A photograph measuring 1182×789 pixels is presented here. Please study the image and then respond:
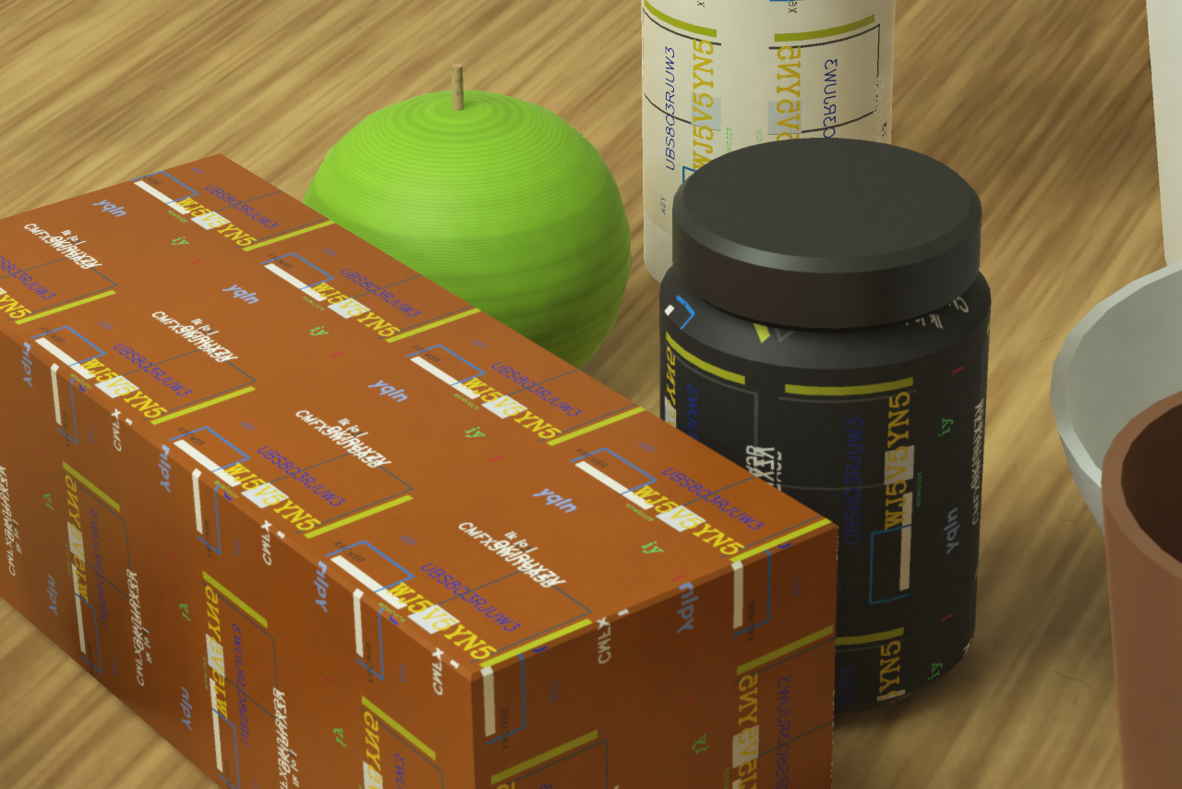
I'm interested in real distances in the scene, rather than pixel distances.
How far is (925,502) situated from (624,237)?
0.140 metres

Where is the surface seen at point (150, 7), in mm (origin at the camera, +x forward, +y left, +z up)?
(951, 132, 115)

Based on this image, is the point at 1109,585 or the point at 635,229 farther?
the point at 635,229

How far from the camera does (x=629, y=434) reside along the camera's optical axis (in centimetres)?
57.3

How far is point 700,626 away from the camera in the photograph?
0.533 meters

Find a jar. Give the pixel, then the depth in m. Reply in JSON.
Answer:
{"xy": [844, 377], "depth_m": 0.574}

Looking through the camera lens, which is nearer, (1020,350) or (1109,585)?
(1109,585)

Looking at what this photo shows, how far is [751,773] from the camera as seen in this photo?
55.6 centimetres

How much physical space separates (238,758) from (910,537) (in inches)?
5.15

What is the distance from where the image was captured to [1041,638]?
63.8cm

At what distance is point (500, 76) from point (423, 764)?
40.3 cm

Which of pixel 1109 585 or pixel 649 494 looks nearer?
pixel 1109 585

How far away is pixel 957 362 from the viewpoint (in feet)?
1.916

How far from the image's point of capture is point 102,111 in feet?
2.895

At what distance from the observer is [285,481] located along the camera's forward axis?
56.0 centimetres

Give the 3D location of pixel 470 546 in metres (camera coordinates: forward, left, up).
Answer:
(0.539, 0.020, -0.026)

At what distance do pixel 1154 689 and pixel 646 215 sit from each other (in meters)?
0.323

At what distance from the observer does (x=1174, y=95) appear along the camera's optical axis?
0.752m
